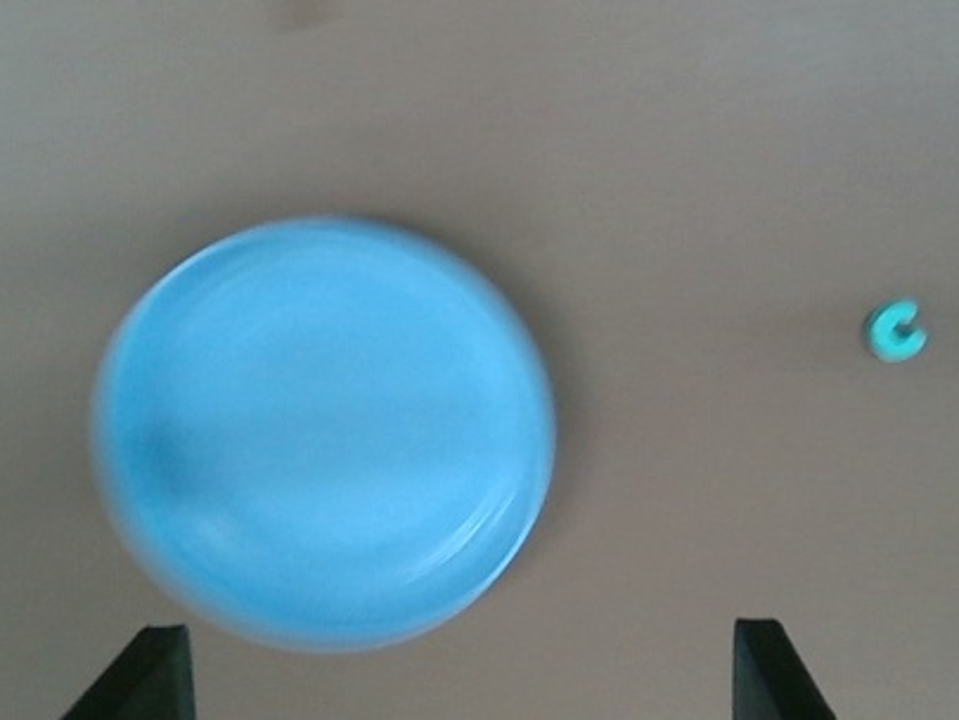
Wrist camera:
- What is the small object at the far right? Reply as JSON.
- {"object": "teal letter C"}
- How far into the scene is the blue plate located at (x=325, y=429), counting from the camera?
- 42.1 centimeters
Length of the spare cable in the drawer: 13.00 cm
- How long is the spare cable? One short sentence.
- The spare cable is 13.00 cm long.
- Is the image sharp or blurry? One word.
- Blurry
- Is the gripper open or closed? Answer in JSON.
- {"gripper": "open"}
